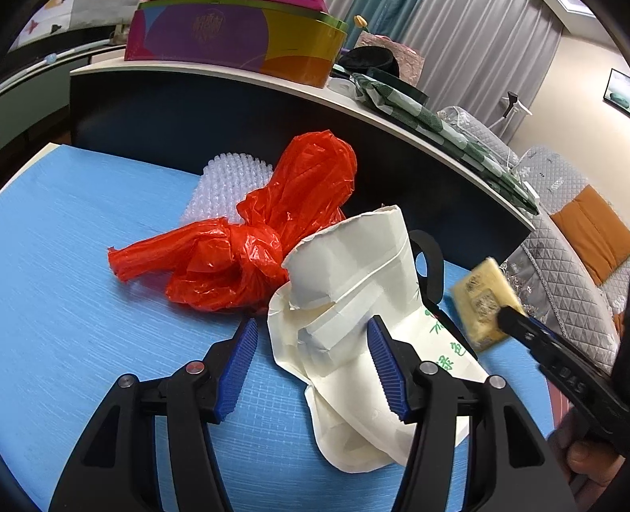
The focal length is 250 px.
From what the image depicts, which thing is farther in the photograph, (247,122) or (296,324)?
(247,122)

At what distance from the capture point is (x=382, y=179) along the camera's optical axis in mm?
200

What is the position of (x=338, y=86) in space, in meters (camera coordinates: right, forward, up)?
(0.028, 0.243, 0.202)

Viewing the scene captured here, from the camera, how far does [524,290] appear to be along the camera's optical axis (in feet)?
1.952

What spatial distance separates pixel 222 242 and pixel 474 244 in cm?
26.0

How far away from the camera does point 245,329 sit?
101 millimetres

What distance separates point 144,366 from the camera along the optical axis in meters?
0.094

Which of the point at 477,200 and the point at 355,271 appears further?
the point at 477,200

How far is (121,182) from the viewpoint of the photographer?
0.164 metres

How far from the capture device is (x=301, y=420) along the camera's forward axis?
107 mm

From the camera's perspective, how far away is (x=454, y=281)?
0.238 meters

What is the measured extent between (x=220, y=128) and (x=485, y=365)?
12.55 inches

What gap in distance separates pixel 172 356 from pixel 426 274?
0.726 ft

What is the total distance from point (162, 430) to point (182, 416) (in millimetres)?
59

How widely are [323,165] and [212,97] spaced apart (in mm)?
134

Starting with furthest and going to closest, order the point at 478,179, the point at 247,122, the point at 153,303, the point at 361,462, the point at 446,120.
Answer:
the point at 446,120
the point at 478,179
the point at 247,122
the point at 153,303
the point at 361,462

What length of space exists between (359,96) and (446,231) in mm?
163

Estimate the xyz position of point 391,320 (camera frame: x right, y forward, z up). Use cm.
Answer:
(4.1, 12.5, -3.5)

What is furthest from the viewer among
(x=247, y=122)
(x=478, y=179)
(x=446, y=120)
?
(x=446, y=120)

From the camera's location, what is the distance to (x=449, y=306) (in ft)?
0.680

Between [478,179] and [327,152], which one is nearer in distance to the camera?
[327,152]

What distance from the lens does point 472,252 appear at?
0.808ft

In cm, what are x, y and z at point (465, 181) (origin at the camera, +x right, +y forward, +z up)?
(13.9, 19.1, 6.9)
